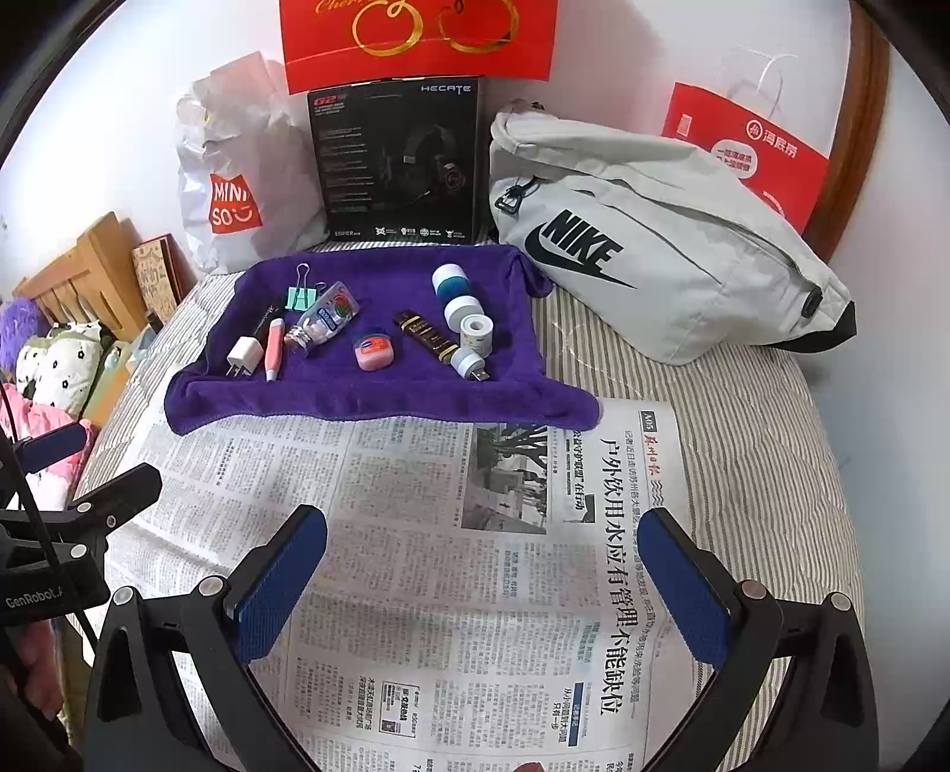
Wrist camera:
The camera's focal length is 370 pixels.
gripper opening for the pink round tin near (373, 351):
3.5 cm
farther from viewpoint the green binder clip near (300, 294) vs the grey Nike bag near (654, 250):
The green binder clip
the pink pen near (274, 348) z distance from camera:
32.0 cm
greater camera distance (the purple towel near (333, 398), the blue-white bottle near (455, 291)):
The blue-white bottle
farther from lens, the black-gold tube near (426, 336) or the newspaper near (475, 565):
The black-gold tube
